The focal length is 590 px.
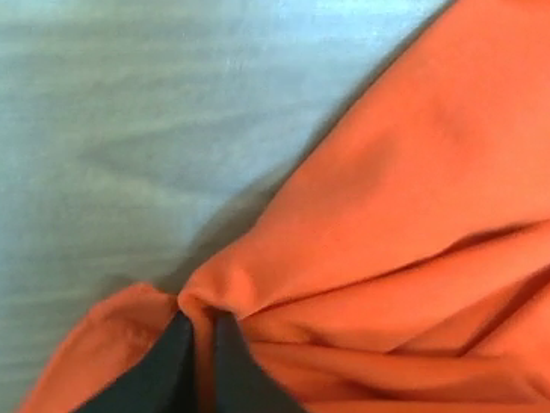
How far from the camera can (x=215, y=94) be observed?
14.1cm

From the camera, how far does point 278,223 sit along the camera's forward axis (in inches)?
5.73

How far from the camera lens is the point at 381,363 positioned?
159 millimetres

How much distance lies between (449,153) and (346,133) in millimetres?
27

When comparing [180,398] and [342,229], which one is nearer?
[180,398]

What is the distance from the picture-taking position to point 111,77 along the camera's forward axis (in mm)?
133

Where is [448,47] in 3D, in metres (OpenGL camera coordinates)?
(0.042, 0.039, -0.152)

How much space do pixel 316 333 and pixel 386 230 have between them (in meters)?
0.032

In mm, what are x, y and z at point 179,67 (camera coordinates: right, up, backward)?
(-22, 32, -137)

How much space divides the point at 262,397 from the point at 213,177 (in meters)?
0.069

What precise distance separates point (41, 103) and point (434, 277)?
0.106m

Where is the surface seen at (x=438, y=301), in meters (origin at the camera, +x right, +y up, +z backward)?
(0.043, -0.025, -0.158)

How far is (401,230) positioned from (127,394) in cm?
8.6

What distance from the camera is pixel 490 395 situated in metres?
0.168

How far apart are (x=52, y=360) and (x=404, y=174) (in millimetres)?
100

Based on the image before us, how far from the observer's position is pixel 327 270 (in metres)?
0.148

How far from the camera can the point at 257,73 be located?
5.63 inches

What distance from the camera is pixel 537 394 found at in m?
0.173

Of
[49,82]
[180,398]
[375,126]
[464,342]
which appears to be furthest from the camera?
[464,342]

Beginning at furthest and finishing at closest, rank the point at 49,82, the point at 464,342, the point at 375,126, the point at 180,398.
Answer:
1. the point at 464,342
2. the point at 375,126
3. the point at 49,82
4. the point at 180,398

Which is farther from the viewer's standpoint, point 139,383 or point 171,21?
point 171,21

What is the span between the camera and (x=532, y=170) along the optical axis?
0.522 ft
